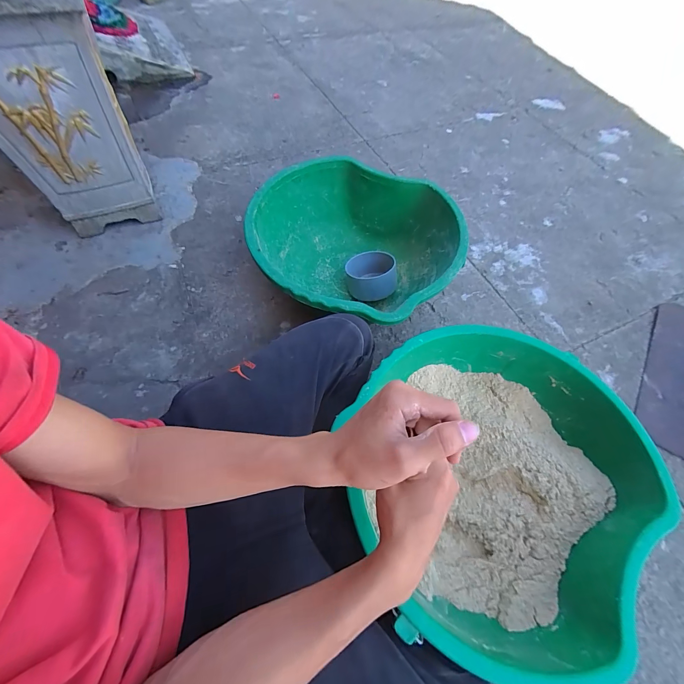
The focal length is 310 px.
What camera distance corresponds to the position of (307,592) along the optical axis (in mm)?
293

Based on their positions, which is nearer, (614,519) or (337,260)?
(614,519)

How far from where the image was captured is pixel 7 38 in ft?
1.706

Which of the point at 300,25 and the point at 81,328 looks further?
the point at 300,25

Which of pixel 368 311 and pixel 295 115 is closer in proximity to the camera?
pixel 368 311

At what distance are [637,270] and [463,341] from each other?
77.7cm

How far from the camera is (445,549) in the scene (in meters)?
0.498

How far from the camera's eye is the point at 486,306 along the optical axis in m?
0.811

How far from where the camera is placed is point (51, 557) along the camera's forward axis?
10.50 inches

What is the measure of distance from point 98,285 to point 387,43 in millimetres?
1910

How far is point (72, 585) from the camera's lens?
0.263 meters

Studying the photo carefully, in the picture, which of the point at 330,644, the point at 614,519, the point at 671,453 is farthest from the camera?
the point at 671,453

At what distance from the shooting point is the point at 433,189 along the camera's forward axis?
724mm

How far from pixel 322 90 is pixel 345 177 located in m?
0.920

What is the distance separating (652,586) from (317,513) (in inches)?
23.44

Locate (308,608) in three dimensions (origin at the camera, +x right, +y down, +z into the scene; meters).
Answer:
(-0.030, 0.234, 0.274)

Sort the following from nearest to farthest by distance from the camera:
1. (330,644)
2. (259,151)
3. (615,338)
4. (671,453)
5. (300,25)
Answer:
1. (330,644)
2. (671,453)
3. (615,338)
4. (259,151)
5. (300,25)

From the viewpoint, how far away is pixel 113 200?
0.799 meters

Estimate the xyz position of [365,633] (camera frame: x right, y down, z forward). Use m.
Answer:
(0.026, 0.325, 0.347)

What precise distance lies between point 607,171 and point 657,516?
1.292 metres

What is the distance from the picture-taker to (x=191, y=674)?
0.846 feet

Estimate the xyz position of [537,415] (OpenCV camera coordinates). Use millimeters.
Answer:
(366, 138, 584)

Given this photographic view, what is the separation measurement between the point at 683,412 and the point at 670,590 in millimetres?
365
